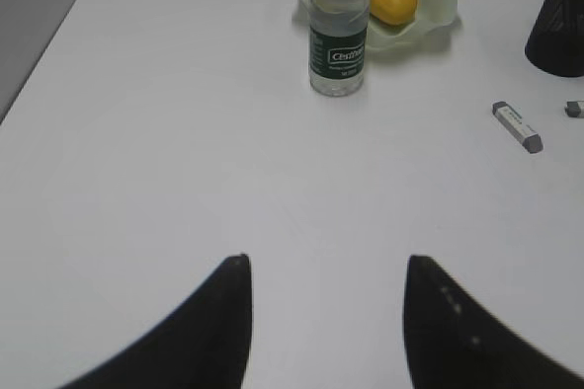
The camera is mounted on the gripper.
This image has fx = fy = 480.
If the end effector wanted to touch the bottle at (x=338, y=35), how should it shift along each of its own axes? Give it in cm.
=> Right: 1.6 centimeters; up: 1.8 centimeters; forward: 37.5 centimeters.
